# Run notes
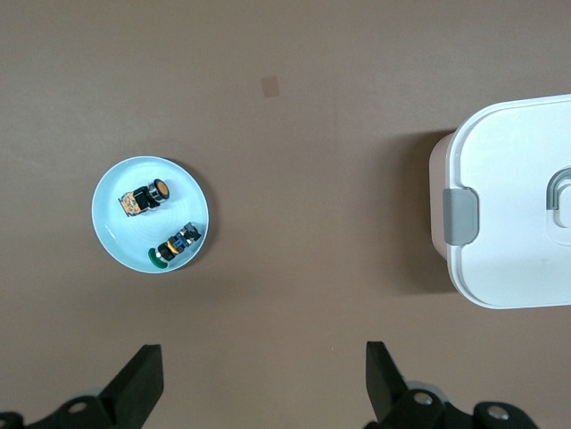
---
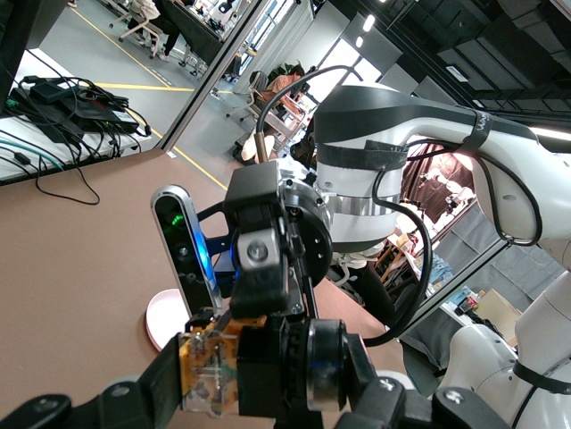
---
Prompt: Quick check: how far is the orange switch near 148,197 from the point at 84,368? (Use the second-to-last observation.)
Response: 33.9 cm

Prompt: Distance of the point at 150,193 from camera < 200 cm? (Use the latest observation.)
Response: yep

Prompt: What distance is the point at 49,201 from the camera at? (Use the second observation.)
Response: 73.7 cm

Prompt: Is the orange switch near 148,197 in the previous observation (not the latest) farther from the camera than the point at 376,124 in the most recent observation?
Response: yep

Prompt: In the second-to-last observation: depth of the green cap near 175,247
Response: 52.4 cm

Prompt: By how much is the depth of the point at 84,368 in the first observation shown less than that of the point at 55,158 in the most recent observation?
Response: 25.3 cm

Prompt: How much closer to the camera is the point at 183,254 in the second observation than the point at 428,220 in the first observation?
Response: 38.0 cm

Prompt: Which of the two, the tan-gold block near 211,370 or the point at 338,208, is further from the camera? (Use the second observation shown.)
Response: the point at 338,208

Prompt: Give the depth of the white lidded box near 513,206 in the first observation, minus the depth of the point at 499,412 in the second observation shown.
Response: -19.9 cm

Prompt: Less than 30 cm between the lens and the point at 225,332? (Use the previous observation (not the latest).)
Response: nope

